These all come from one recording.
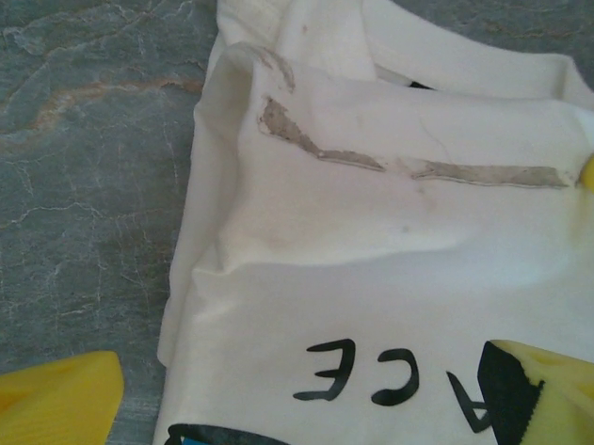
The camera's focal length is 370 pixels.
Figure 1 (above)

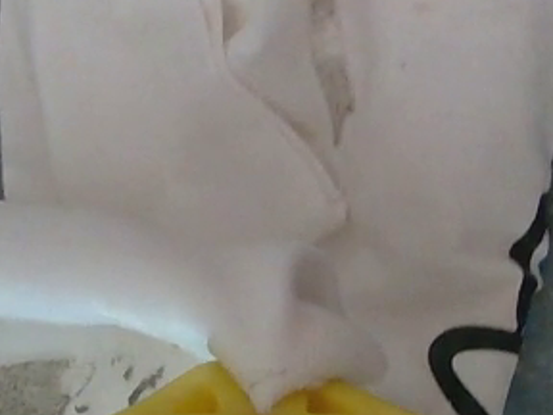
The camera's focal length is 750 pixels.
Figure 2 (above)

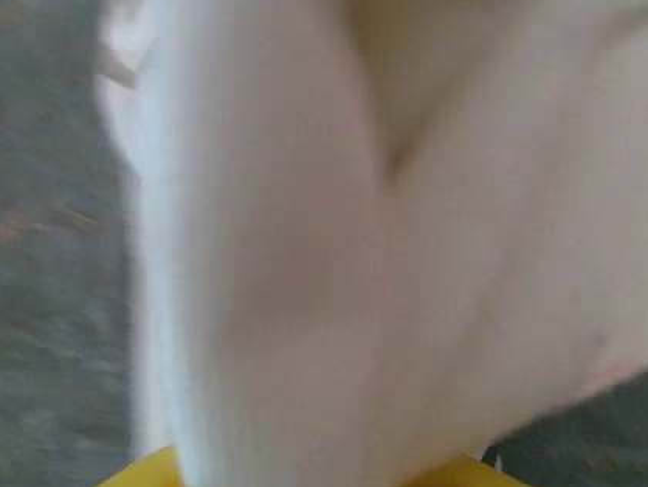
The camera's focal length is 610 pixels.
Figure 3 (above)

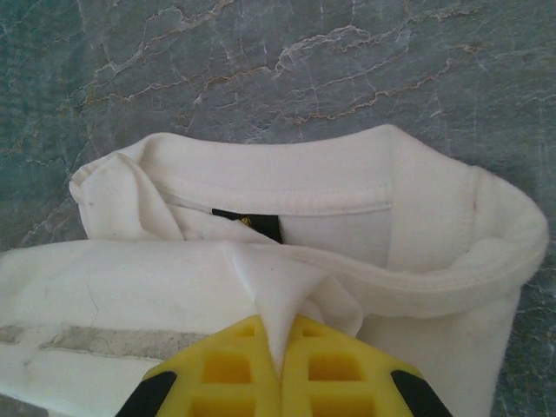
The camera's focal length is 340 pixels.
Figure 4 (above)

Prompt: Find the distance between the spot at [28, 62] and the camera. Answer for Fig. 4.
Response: 25.2 cm.

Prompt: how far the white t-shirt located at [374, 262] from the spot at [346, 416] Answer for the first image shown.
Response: 6.2 cm.

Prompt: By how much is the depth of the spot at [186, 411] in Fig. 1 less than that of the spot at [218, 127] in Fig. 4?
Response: 2.8 cm.

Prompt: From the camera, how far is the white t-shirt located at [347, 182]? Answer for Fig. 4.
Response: 13.1 cm.

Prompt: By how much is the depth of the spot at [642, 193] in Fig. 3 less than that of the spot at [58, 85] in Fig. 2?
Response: 7.5 cm.

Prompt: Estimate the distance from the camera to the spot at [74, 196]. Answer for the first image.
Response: 15.1 cm.

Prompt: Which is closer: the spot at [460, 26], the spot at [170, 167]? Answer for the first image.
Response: The spot at [170, 167].

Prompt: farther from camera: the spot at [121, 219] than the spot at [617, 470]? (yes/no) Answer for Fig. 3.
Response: Yes.

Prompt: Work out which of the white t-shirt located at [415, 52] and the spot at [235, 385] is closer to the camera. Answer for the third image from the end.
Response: The spot at [235, 385].

